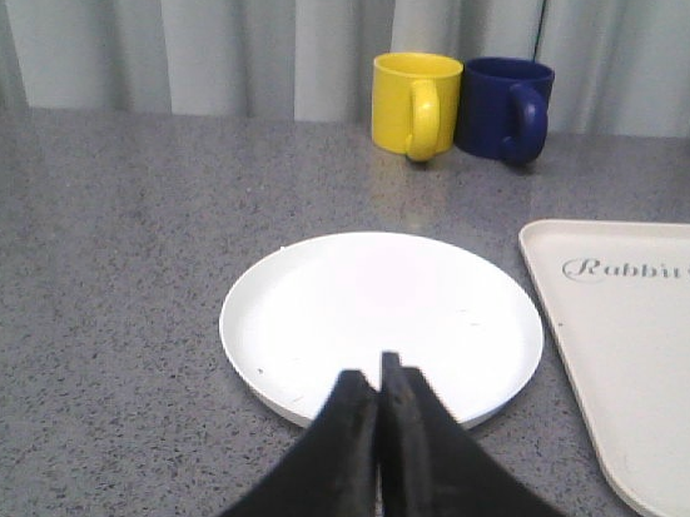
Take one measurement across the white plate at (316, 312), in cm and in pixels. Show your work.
Actual span ~ 18.3 cm
Edge pixels: (219, 327), (541, 330)
Apparent span = sqrt((541 - 219)**2 + (330 - 327)**2) = 322 px
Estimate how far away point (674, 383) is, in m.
0.34
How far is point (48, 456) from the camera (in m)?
0.29
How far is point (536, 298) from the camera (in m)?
0.41
